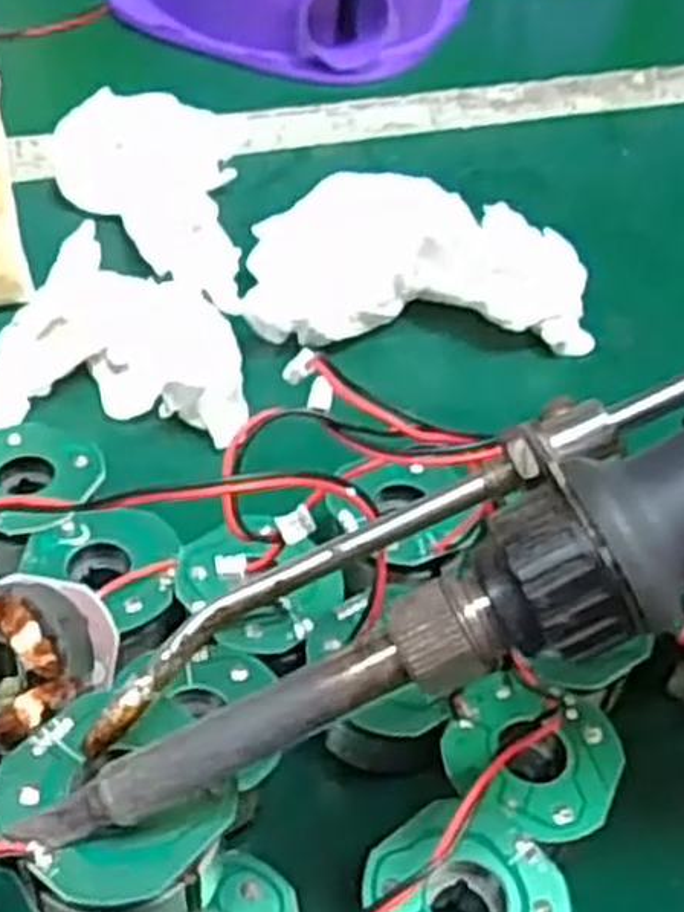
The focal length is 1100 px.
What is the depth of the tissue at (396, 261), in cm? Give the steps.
Opposite edges: (247, 257), (586, 268)
Real span ~ 9.4 cm
Span in the image = sqrt((586 - 247)**2 + (268 - 257)**2) = 339 px
Distance from the camera = focal length * real span / span in the image = 1100 * 9.4 / 339 = 30.5 cm
